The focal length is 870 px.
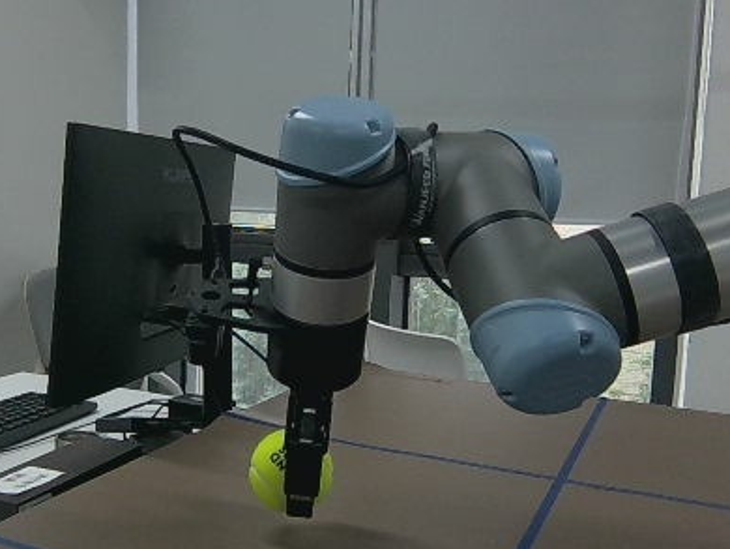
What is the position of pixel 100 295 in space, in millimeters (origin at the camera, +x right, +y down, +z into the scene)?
(-308, 24, 990)

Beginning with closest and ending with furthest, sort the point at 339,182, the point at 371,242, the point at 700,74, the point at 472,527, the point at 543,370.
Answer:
the point at 543,370, the point at 339,182, the point at 371,242, the point at 472,527, the point at 700,74

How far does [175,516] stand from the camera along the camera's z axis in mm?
736

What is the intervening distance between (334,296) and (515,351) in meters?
0.141

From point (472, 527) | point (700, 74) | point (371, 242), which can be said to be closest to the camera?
point (371, 242)

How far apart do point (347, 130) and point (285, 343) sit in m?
0.165

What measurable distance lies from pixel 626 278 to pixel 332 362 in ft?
0.698

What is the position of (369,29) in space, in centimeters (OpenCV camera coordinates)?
(0.6, -37.5, 133.9)

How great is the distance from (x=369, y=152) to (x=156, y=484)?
424 millimetres

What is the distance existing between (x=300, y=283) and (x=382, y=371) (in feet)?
2.537

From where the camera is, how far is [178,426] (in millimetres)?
1183

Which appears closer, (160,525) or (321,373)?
(321,373)

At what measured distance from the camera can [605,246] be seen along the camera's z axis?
536mm

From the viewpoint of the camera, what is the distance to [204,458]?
890 mm

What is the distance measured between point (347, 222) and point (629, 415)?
29.17 inches

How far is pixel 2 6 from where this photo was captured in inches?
88.75

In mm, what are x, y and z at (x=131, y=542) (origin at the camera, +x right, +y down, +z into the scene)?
(-186, 214, 678)

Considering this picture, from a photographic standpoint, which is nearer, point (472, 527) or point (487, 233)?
point (487, 233)

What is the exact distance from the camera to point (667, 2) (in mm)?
2356

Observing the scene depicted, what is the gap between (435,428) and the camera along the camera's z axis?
105.2 centimetres

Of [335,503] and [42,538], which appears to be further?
[335,503]

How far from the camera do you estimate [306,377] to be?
2.062 feet

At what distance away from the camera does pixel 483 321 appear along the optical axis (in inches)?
21.17
